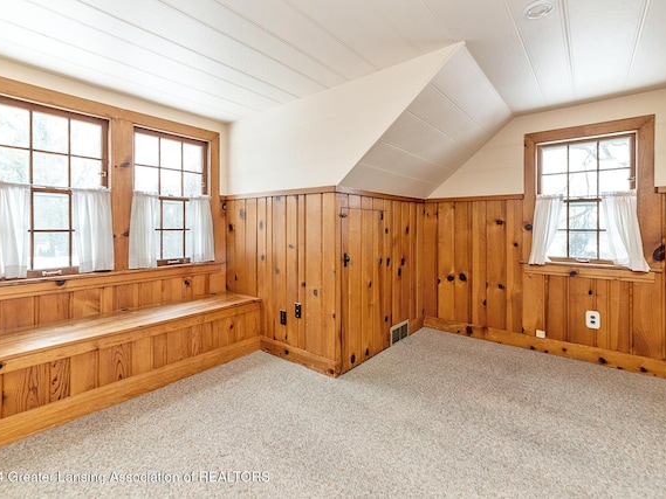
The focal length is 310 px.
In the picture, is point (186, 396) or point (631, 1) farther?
point (186, 396)

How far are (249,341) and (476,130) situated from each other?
9.65ft

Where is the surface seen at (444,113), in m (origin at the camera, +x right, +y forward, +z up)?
(0.88, 2.42, 1.06)

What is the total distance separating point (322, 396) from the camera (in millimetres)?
2217

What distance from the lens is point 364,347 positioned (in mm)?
2806

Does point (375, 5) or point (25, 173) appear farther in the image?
point (25, 173)

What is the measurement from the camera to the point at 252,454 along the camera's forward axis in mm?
1666

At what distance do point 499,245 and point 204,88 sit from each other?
3.10 metres

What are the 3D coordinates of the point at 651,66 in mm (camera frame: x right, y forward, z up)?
(2183, 2057, 1257)

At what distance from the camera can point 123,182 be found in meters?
2.72

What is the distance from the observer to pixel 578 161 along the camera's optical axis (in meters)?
2.80

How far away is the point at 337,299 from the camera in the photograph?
254 centimetres

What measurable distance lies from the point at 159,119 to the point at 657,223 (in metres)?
4.30

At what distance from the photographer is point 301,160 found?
274 centimetres

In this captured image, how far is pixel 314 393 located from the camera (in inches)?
89.3

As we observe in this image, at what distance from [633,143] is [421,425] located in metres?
2.89

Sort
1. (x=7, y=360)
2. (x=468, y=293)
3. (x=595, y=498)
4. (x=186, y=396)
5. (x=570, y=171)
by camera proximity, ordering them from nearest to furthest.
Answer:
(x=595, y=498)
(x=7, y=360)
(x=186, y=396)
(x=570, y=171)
(x=468, y=293)

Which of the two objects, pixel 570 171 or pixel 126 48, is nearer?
pixel 126 48

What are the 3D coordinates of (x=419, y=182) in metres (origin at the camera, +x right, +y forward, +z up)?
(0.92, 3.27, 0.70)

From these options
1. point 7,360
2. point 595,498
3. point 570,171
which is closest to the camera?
point 595,498

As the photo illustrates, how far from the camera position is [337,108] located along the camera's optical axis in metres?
2.48

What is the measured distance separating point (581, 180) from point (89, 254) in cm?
423

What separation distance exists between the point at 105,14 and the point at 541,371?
12.3ft
